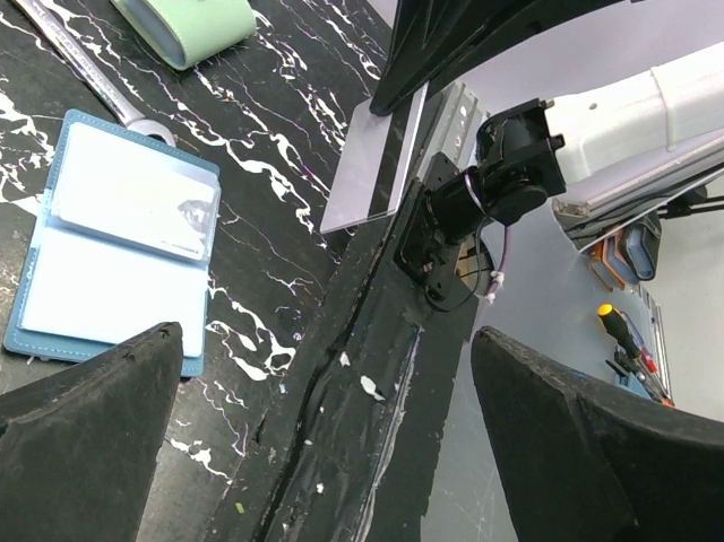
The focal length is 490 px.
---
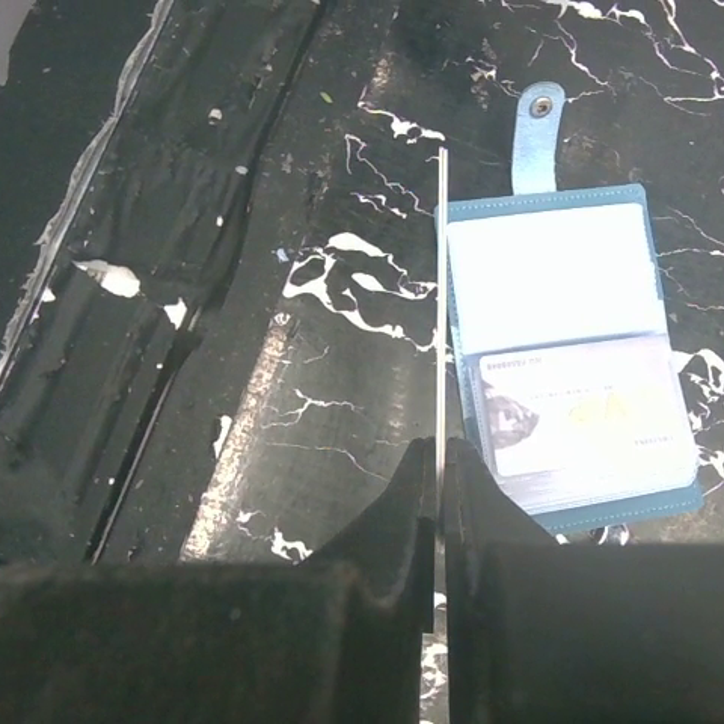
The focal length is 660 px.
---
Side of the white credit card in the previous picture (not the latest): left.
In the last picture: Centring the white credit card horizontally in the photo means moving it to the left.
